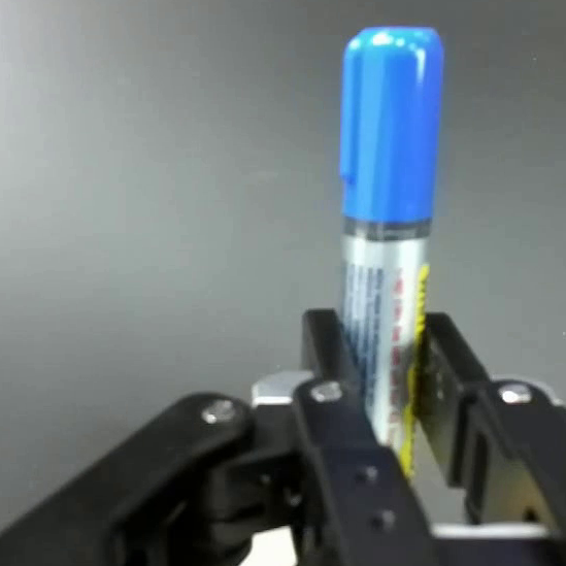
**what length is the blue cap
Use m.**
0.037 metres

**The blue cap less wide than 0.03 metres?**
Yes

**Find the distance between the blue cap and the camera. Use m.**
0.141 metres

